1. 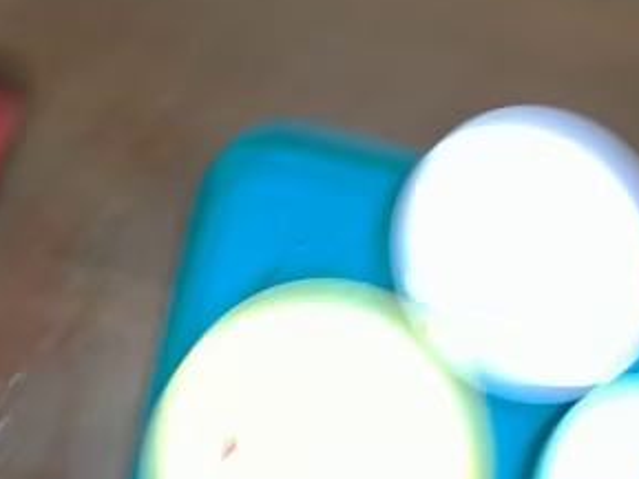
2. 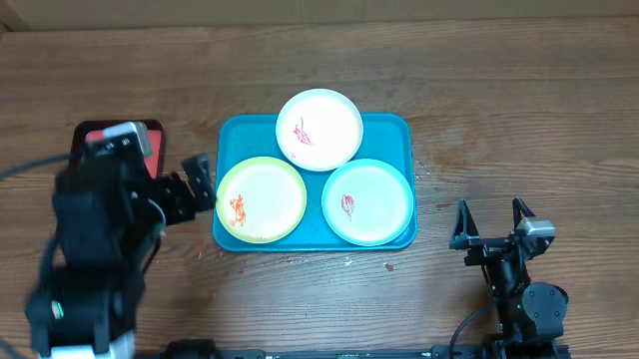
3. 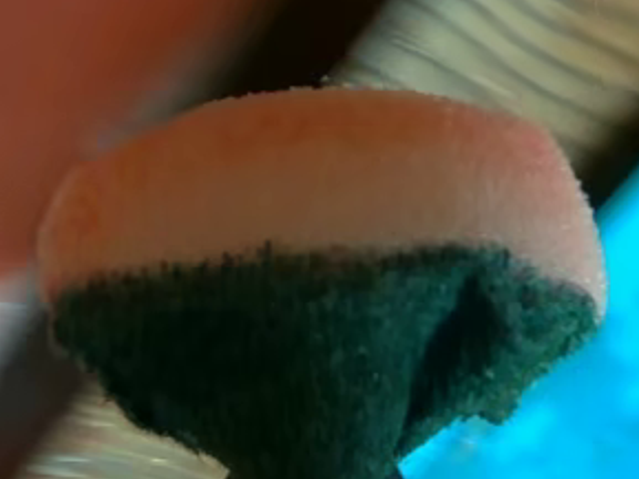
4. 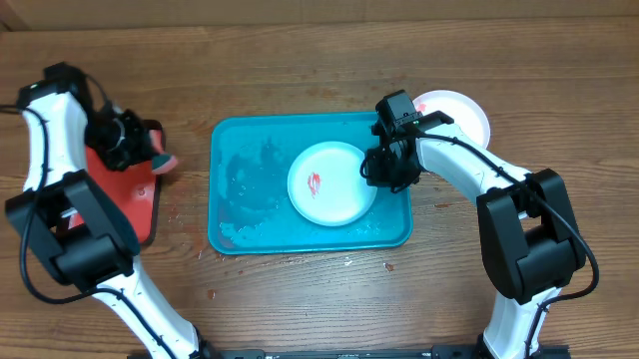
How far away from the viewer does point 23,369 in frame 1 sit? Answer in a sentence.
The distance from the camera to point 23,369 in frame 1 comes out to 39.0cm.

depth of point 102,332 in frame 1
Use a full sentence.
From where the picture was taken, point 102,332 in frame 1 is about 40.9cm away.

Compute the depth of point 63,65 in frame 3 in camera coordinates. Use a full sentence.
The distance between the lens and point 63,65 in frame 3 is 12.4cm.

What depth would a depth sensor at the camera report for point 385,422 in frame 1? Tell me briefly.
The camera is separated from point 385,422 in frame 1 by 42.6cm.

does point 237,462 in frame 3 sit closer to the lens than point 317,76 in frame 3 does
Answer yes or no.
Yes

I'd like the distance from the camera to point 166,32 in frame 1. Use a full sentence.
Looking through the camera, point 166,32 in frame 1 is about 49.9cm away.

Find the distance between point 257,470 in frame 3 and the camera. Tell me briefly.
Point 257,470 in frame 3 lies at roughly 6.8cm from the camera.

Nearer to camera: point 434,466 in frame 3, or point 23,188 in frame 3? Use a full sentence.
Looking at point 434,466 in frame 3 and point 23,188 in frame 3, what sits nearer the lens is point 23,188 in frame 3.

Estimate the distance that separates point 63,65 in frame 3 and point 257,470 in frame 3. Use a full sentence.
The distance of point 63,65 in frame 3 from point 257,470 in frame 3 is about 8.6cm.

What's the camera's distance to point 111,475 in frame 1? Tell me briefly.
The depth of point 111,475 in frame 1 is 38.1cm.

